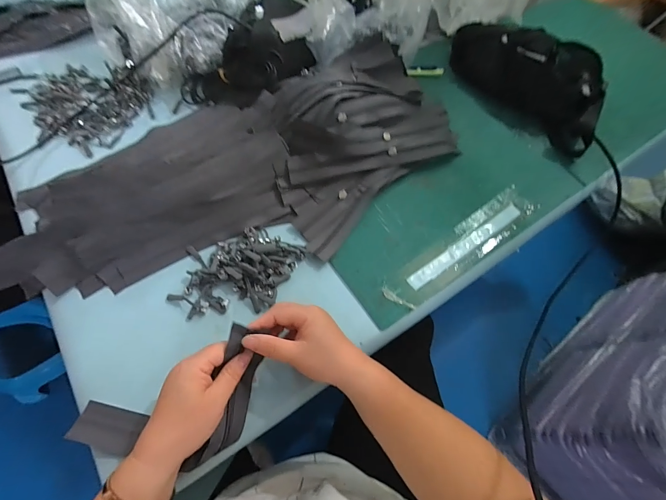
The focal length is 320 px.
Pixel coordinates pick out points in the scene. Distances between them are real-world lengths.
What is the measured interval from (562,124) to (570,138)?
0.101ft

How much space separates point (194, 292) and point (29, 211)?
0.907 ft

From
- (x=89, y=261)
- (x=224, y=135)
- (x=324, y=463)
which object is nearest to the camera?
(x=89, y=261)

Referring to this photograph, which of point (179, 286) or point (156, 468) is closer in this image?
point (156, 468)

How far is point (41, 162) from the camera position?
49.7cm

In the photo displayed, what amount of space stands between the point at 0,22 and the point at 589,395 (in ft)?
4.904

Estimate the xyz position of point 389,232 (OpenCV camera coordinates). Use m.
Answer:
(0.081, -0.025, 0.464)

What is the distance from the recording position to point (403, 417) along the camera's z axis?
12.79 inches

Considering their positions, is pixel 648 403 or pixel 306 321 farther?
pixel 648 403

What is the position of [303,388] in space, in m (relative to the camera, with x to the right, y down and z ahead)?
(-0.035, 0.165, 0.386)

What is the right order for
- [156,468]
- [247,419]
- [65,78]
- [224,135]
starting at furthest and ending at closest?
[65,78], [224,135], [247,419], [156,468]

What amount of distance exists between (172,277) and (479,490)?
412 millimetres

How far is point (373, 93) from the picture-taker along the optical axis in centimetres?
49.2

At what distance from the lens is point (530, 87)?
0.561 metres

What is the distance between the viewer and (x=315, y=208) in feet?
1.553

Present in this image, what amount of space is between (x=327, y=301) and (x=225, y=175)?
0.727ft

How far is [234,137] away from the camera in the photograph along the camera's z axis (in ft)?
1.553

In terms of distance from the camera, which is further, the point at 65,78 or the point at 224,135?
the point at 65,78

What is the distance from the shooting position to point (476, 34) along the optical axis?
1.892 ft

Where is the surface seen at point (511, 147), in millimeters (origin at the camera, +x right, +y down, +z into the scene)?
(305, -175, 552)

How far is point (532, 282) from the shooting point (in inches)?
47.87

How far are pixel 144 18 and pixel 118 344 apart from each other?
1.690 feet

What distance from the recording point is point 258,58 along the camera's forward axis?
1.720 ft
